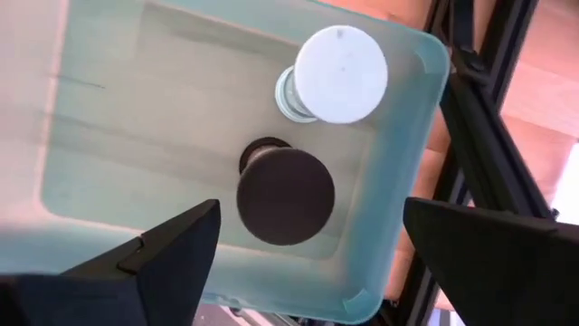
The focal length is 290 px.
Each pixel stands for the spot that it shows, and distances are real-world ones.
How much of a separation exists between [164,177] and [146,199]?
0.075 ft

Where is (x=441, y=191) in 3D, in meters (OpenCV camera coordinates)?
(0.132, 0.026, 0.254)

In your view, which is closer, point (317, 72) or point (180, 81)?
point (317, 72)

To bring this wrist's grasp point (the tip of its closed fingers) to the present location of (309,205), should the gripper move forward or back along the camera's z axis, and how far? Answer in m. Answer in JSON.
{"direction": "forward", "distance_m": 0.018}

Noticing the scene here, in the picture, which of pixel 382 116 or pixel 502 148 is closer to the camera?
pixel 502 148

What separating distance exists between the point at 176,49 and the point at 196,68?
19 millimetres

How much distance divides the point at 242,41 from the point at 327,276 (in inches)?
8.06

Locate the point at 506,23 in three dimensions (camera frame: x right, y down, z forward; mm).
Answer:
(174, -111, 233)

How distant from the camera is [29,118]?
20.6 centimetres

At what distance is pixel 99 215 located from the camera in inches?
8.80

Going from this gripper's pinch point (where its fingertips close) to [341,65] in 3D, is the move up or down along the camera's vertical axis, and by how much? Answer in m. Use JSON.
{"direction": "up", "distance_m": 0.062}

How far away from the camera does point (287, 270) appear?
25.1 centimetres

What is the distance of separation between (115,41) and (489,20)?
11.65 inches

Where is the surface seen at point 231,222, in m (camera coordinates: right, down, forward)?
(-0.046, 0.049, 0.238)

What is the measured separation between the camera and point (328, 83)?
0.439ft

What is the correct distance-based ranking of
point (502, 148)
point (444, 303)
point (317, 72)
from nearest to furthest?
point (317, 72), point (502, 148), point (444, 303)

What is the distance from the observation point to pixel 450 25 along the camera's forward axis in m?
0.21

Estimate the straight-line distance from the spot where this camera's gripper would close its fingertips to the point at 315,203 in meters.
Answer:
0.02

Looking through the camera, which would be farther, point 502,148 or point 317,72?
point 502,148

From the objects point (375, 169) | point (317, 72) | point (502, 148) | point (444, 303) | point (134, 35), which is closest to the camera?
point (317, 72)

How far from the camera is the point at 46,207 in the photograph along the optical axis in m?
0.22

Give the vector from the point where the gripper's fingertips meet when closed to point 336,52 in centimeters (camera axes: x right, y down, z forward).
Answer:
(1.1, -6.8, 2.4)

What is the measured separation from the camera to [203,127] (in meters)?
0.23

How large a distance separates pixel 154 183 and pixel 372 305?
183mm

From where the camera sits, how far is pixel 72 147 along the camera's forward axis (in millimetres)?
214

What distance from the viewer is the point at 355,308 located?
0.21m
